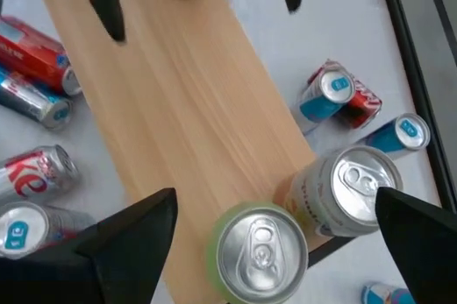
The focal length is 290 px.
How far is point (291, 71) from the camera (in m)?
0.525
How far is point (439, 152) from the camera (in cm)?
52.0
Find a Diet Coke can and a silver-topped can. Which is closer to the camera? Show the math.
Diet Coke can: pixel (36, 174), depth ~ 33.7 cm
Silver-topped can: pixel (326, 194), depth ~ 18.8 cm
Depths: 18.8 < 33.7
Closer: silver-topped can
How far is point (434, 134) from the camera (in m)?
0.529
